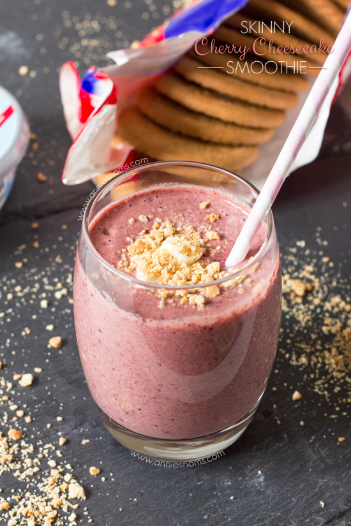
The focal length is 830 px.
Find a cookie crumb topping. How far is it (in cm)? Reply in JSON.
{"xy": [178, 261], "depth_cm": 29.4}
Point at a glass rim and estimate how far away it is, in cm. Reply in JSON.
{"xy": [156, 285], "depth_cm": 27.3}
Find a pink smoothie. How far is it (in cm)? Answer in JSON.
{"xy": [175, 338], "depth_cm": 28.1}
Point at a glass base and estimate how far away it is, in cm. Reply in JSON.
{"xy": [178, 445], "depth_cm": 31.9}
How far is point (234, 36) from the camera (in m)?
0.434
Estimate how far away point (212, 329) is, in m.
0.282
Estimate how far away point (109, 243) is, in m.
0.304
